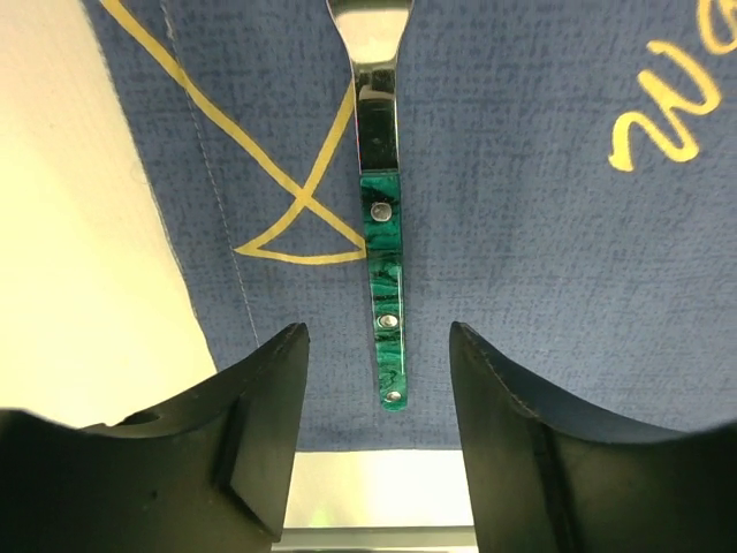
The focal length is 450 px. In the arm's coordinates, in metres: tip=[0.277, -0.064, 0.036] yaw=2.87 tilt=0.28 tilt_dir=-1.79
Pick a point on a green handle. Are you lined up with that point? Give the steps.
Green handle: at (380, 288)
Going straight down, the gripper lands at: (378, 306)
Gap right in the image ≈ 0.001 m
Gap up in the image ≈ 0.008 m
Image right, in the arm's axes = (cos(yaw), sin(yaw)) = (cos(2.87), sin(2.87)) = (-0.963, 0.268)
Image up, in the arm's axes = (-sin(yaw), cos(yaw)) = (-0.268, -0.963)
Move = gap right · image right + gap up · image up = 0.001 · (-0.963, 0.268) + 0.008 · (-0.268, -0.963) = (-0.003, -0.007) m
Goal = tip + move = (0.277, -0.064) + (-0.003, -0.007) = (0.274, -0.071) m
Length of the move = √((-0.003)² + (-0.007)²) = 0.008 m
Lined up (within 0.02 m)? 0.008 < 0.02, so yes
